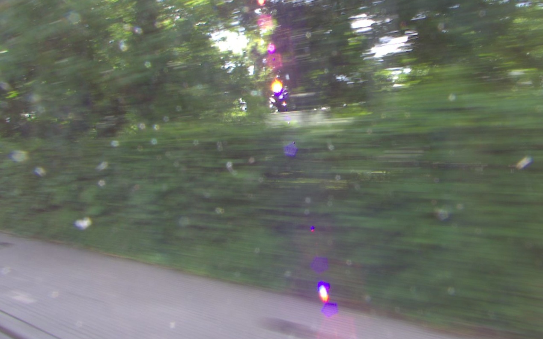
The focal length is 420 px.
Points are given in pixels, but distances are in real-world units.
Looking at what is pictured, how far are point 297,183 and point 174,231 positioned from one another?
2306mm

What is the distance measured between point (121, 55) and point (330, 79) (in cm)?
367

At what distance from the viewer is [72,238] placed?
7.97 m

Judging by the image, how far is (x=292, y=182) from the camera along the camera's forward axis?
4748 mm

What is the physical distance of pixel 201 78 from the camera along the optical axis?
25.6 ft

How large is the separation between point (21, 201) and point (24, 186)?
0.53 meters

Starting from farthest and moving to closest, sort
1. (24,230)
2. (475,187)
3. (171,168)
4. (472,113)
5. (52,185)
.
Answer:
(24,230)
(52,185)
(171,168)
(472,113)
(475,187)

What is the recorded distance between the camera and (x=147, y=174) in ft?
21.7

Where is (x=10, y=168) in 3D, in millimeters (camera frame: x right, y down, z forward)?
(-5606, -26, 9383)

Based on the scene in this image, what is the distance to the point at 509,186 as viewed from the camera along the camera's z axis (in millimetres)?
3353

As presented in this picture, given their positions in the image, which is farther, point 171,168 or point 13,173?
point 13,173

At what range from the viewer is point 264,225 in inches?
200

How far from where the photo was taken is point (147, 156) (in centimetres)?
657

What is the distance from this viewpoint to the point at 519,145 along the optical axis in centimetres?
334

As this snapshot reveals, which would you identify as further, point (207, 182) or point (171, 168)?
point (171, 168)

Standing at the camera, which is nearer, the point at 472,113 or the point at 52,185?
the point at 472,113

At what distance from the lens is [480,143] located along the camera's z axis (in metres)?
3.46

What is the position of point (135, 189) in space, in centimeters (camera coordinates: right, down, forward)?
(-214, 31, 680)

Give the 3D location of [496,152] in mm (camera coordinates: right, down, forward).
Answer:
(1888, -139, 3424)

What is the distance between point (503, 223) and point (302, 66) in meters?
6.08

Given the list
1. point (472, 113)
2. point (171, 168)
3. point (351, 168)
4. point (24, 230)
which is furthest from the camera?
point (24, 230)

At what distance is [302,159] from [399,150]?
46.4 inches

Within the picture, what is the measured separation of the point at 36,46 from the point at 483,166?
6.69 meters
